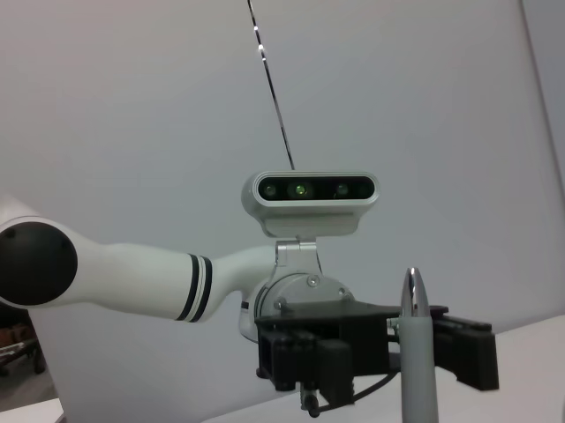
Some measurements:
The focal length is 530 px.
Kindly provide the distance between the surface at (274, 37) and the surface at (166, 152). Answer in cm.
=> 22.4 cm
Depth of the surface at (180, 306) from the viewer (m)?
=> 0.451 m
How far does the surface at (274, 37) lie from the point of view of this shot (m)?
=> 0.761 m
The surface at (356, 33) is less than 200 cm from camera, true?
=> Yes
